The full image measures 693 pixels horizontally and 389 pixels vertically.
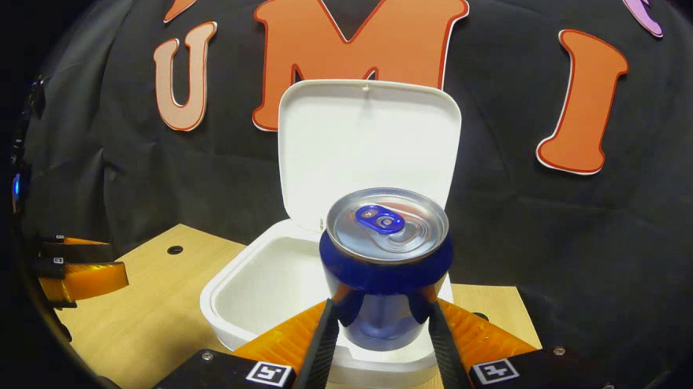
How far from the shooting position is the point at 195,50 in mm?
377

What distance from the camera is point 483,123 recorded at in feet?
1.049

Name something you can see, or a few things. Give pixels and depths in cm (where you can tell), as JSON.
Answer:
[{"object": "open white bin", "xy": [251, 299]}, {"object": "blue can", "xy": [385, 268], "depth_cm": 8.4}]

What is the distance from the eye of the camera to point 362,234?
92mm

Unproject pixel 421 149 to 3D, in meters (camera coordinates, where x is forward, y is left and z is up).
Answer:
(0.235, -0.072, 0.051)

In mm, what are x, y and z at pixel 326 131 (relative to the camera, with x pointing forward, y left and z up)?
(254, 22, 73)

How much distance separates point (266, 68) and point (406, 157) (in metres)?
0.305

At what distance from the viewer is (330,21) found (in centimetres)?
29.2

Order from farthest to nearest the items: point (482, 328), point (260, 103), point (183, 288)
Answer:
point (183, 288) → point (260, 103) → point (482, 328)

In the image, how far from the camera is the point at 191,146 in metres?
0.530

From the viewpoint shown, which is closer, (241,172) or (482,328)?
(482,328)

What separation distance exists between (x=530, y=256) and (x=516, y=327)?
0.610 feet

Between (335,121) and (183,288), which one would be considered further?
(183,288)

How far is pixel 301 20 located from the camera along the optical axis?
0.299 m

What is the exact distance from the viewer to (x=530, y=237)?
0.397 meters

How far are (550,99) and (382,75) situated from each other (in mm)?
261

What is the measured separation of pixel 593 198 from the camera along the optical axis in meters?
0.304

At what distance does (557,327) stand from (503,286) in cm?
24.1
